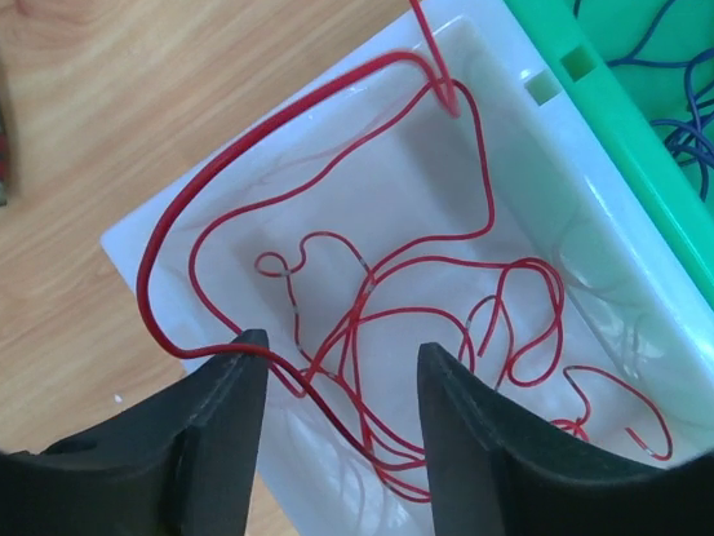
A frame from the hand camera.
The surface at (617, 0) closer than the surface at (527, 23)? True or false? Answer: false
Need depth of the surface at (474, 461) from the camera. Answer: 83 millimetres
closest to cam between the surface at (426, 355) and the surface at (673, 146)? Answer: the surface at (426, 355)
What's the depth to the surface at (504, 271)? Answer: 213 millimetres
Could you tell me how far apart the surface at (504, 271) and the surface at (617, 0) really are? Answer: 106 millimetres
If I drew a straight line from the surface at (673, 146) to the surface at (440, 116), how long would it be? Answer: 83 millimetres
